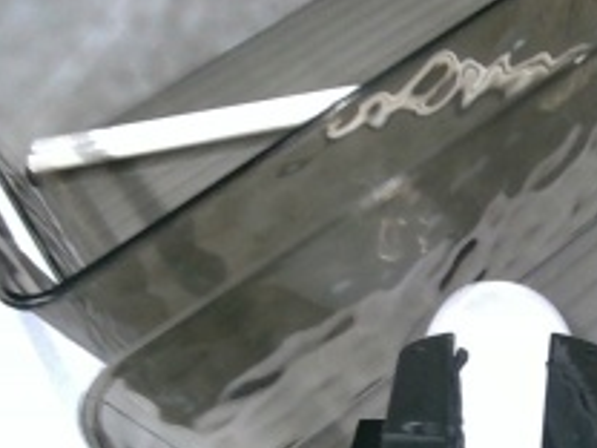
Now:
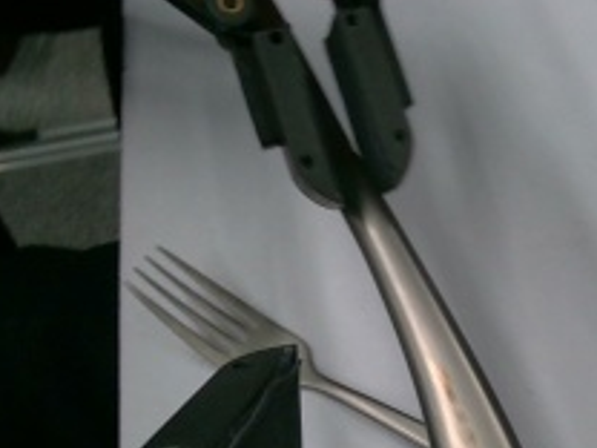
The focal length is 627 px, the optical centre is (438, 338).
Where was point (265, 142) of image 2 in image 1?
moved
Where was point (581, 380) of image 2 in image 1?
out of view
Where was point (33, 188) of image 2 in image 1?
out of view
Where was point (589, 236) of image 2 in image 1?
out of view
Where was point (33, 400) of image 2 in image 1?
out of view
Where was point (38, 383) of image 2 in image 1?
out of view
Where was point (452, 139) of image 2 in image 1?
out of view
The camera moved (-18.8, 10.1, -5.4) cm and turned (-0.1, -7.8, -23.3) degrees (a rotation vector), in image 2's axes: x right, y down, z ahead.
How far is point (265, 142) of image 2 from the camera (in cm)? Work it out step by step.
Same point in image 1: it moved, so can't triangulate
Depth by eye ≈ 14.4 cm
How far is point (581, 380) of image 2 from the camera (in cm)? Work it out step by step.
Same point in image 1: out of view, so can't triangulate
Depth by eye ≈ 20.1 cm
